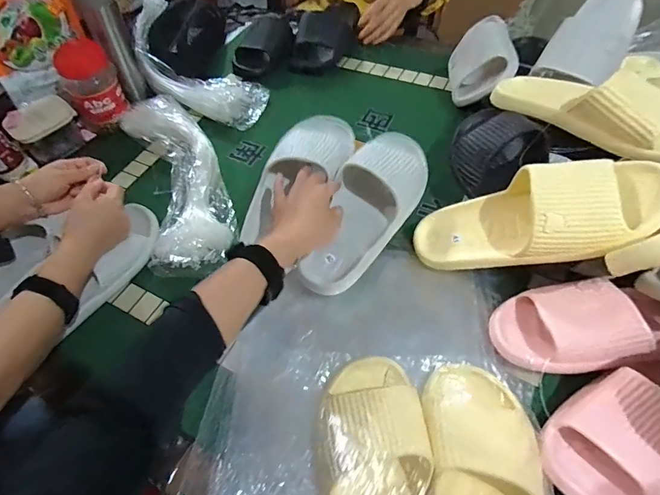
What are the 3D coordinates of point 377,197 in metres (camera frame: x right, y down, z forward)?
(0.059, -0.063, 0.542)

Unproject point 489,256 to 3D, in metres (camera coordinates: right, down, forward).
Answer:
(0.190, 0.013, 0.518)

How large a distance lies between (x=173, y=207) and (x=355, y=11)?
629mm

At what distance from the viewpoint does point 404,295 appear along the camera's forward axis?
548 mm

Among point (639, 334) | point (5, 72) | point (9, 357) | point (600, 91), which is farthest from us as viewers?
point (5, 72)

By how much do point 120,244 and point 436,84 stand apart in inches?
25.43

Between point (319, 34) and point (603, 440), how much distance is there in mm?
838

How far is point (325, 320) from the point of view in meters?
0.510

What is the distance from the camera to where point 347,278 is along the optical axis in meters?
0.507

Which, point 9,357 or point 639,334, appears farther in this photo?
point 639,334

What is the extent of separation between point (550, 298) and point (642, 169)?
0.539 ft

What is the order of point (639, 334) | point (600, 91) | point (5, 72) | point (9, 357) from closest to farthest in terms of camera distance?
point (9, 357) → point (639, 334) → point (600, 91) → point (5, 72)

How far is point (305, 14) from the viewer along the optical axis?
89.2cm

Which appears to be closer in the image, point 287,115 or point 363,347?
point 363,347

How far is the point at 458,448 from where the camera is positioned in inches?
14.96

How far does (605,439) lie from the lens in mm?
410

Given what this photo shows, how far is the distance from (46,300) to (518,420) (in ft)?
1.657

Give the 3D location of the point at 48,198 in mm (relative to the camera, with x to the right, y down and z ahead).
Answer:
(-380, -66, 517)

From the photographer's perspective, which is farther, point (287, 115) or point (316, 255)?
point (287, 115)

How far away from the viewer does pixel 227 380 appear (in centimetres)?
44.1

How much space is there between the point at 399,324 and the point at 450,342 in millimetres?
62

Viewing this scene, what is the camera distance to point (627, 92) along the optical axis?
1.688ft

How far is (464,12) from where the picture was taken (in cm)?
162.4
